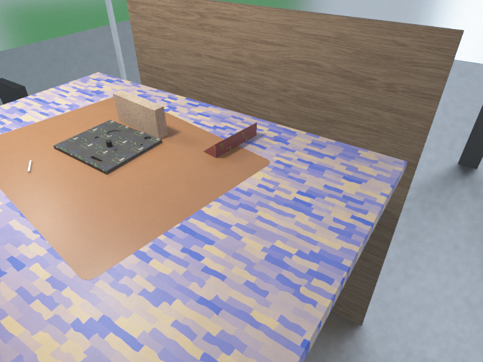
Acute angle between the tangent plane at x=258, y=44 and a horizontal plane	90°
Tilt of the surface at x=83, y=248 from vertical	90°
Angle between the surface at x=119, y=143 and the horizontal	0°
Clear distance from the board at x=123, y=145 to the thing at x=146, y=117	0.6 centimeters
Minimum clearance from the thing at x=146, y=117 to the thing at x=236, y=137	12.2 centimeters
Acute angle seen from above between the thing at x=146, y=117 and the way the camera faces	51°
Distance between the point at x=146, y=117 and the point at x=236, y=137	22.5 centimeters
